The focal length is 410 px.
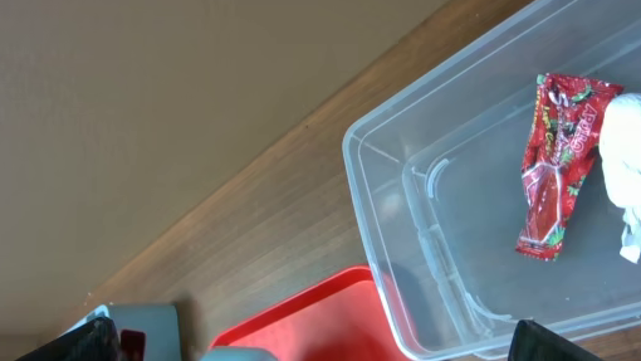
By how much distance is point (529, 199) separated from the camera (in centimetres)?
30.5

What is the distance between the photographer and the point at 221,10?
36.6 centimetres

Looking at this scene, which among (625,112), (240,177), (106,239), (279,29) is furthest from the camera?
(106,239)

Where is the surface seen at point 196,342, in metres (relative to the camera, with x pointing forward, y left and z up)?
(0.557, 0.172, -0.225)

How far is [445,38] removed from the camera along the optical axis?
414mm

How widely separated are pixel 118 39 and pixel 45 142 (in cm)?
17.1

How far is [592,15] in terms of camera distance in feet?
0.939

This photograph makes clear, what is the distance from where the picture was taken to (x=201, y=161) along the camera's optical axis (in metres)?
0.548

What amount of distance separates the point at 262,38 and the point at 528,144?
0.260 metres

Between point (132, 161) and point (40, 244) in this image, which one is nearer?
point (132, 161)

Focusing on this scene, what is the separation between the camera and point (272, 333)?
466mm

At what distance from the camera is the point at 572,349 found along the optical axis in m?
0.076

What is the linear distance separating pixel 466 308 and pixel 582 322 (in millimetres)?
81

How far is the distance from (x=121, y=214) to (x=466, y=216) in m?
0.493

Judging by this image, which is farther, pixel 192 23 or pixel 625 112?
pixel 192 23

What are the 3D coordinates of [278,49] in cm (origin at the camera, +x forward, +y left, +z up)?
(42.1, 4.3, 13.4)

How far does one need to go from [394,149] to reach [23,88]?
13.86 inches

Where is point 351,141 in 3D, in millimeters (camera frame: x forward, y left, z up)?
(328, -25, 31)

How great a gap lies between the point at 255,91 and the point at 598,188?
0.339 metres

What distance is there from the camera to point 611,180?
272mm

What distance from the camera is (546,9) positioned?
26.1 cm

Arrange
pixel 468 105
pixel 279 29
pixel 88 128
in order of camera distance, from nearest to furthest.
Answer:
pixel 468 105 → pixel 279 29 → pixel 88 128
